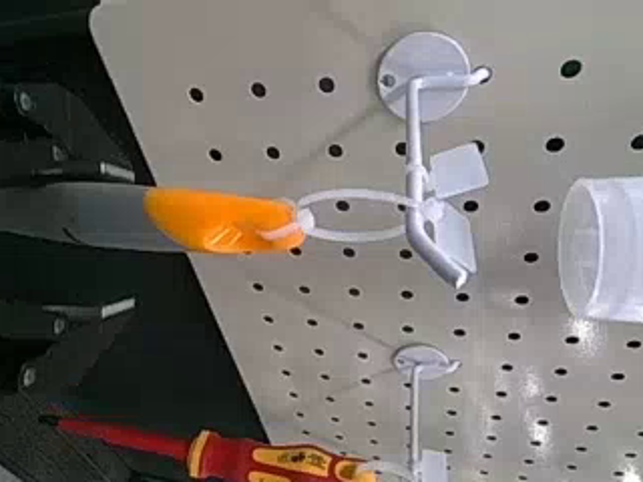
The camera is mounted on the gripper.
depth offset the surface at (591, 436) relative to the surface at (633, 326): 67 mm
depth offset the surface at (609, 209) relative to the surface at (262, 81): -94 mm
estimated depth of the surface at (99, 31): 177 mm
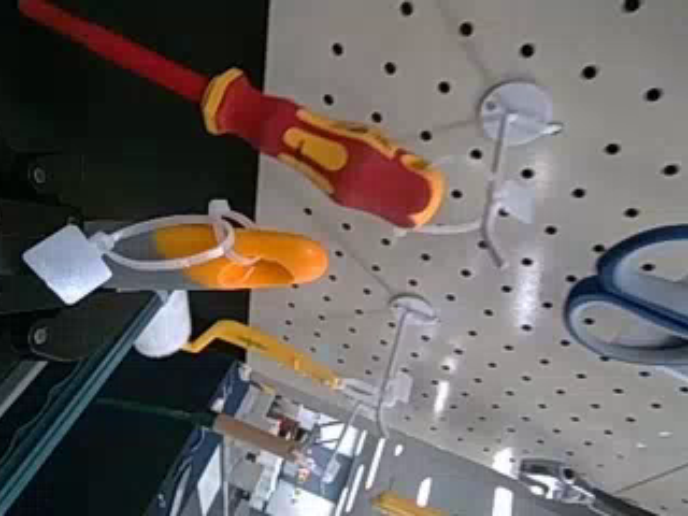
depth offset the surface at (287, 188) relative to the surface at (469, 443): -164 mm
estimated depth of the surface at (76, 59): 320 mm
